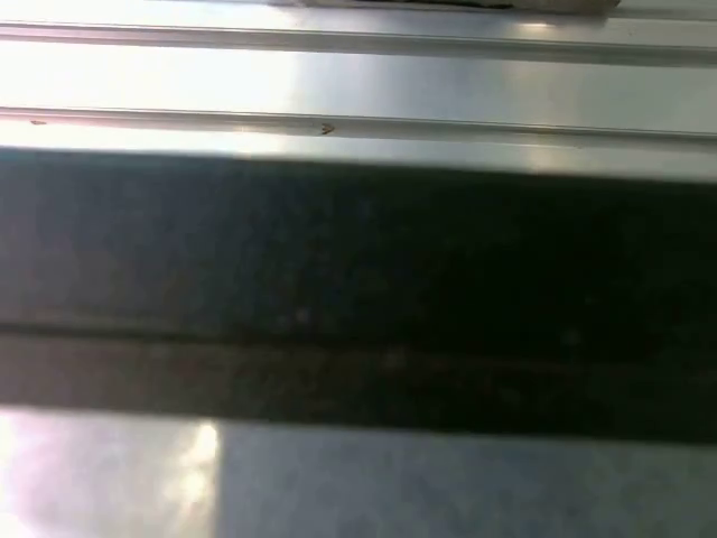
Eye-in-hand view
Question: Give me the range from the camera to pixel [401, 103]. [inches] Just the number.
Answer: 7.8

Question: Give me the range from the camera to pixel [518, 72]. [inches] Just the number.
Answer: 7.8

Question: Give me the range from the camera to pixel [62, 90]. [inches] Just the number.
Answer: 7.9

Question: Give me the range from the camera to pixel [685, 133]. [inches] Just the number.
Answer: 7.7

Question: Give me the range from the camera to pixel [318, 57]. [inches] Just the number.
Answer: 7.9

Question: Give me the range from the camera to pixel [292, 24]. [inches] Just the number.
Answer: 8.0

